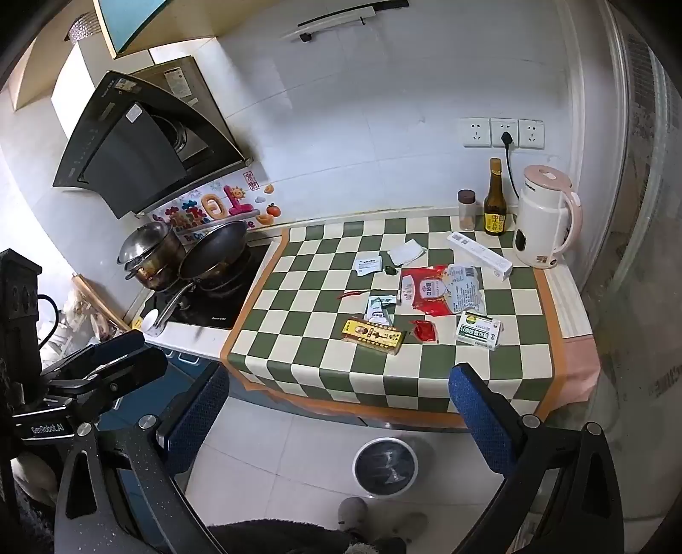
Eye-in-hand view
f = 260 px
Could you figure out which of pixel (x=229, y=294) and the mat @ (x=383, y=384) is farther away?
pixel (x=229, y=294)

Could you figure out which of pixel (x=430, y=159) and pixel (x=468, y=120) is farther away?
pixel (x=430, y=159)

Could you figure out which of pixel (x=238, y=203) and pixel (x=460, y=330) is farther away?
pixel (x=238, y=203)

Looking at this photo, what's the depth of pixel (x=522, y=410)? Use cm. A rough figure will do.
46 centimetres

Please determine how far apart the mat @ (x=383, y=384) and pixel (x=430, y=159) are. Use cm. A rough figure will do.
64 centimetres

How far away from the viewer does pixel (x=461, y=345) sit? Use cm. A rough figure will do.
52 centimetres

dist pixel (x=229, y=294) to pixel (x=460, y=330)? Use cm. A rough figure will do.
75 centimetres

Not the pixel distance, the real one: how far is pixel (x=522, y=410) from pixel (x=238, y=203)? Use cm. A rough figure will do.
119 centimetres

